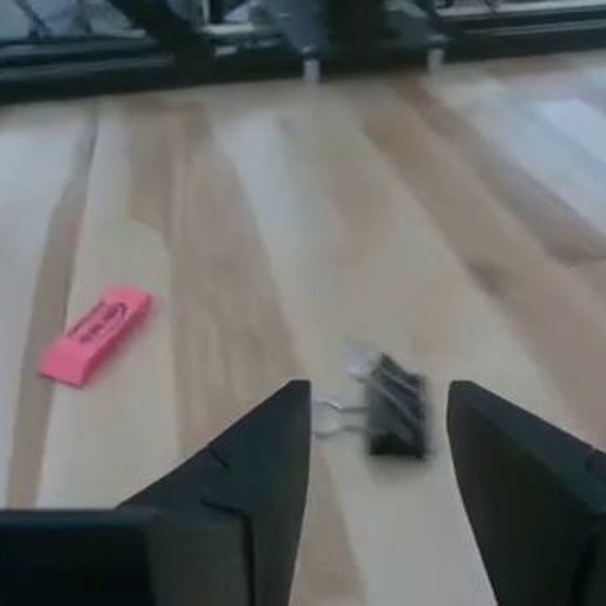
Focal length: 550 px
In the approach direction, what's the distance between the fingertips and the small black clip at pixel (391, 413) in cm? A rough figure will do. 6 centimetres
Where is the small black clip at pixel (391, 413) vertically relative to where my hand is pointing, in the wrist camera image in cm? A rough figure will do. down by 4 centimetres
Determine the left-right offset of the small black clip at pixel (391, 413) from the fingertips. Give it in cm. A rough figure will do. right by 1 centimetre
